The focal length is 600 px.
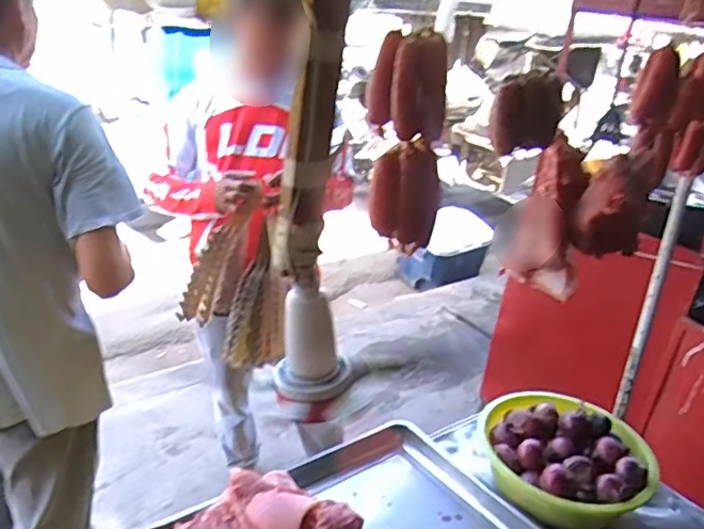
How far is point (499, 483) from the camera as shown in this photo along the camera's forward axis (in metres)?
1.016

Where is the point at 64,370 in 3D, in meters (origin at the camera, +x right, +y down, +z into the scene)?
(-0.557, 0.206, 1.164)

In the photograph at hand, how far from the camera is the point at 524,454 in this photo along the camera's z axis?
102.1 cm

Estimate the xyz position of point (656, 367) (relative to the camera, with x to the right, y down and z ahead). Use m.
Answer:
(0.854, 0.288, 1.684)

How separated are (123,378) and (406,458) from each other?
189.5cm

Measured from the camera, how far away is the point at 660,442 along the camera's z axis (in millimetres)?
1776

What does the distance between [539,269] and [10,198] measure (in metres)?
0.880

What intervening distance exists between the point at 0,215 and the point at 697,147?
3.717 ft

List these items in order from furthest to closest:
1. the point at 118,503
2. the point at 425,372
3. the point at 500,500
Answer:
the point at 425,372
the point at 118,503
the point at 500,500

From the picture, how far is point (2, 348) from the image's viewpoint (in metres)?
1.073

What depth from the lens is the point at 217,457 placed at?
2257 mm

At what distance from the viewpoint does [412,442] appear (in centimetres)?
115.7

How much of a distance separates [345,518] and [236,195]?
2.391ft

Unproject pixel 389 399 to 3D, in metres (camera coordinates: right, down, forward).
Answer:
(0.158, 0.564, 2.512)

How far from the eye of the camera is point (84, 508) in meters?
1.278

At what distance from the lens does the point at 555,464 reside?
982 mm

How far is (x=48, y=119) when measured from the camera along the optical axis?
1.013 metres

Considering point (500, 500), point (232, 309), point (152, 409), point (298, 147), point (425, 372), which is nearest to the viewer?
point (298, 147)

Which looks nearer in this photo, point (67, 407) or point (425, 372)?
point (67, 407)

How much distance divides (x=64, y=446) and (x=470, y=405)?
1.865 metres

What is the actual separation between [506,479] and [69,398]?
2.712 ft

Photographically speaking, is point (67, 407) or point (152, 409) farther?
point (152, 409)

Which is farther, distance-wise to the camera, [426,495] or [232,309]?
[232,309]
